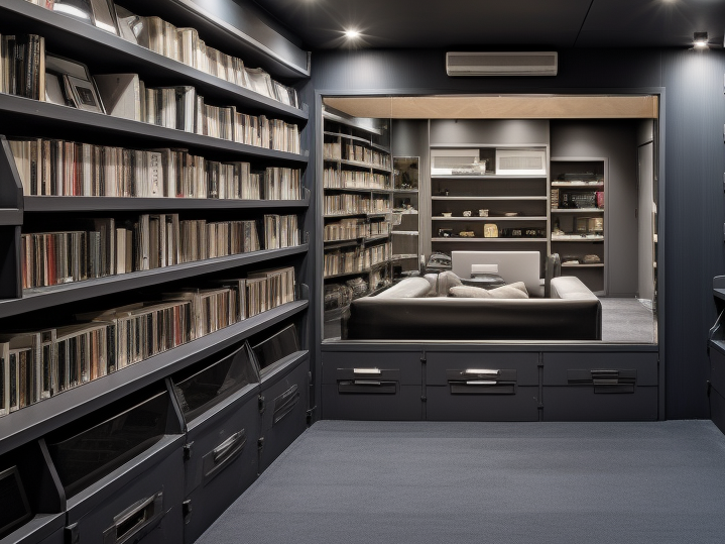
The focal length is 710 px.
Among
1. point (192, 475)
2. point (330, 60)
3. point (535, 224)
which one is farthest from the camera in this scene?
point (535, 224)

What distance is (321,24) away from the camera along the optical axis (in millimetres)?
4394

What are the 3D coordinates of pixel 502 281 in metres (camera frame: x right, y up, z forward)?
(1.58, -0.10, 7.77)

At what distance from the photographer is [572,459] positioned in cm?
377

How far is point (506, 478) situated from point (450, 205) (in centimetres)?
651

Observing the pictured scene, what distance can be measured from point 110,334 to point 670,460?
9.28ft

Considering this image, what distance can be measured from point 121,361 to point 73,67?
1.08 metres

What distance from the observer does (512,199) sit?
9.53m

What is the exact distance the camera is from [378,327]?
15.9ft

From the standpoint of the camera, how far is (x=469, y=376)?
4618mm

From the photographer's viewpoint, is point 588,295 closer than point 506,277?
Yes

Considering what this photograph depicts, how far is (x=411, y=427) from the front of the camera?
458 centimetres

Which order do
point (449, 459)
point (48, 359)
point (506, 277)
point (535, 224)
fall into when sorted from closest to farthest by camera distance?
point (48, 359) → point (449, 459) → point (506, 277) → point (535, 224)

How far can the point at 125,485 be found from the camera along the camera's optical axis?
2572 millimetres

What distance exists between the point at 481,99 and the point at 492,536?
10.6ft

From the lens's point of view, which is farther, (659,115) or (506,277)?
(506,277)

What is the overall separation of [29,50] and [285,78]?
8.65 ft

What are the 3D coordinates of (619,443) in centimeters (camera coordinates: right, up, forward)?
(153, -103, 401)

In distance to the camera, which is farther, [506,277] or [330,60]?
[506,277]

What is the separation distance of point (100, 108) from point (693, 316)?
3589mm

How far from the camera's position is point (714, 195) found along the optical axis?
4.28 meters

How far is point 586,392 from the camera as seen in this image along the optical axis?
4478 mm

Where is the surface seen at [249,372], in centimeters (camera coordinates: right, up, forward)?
(-56, -52, 387)
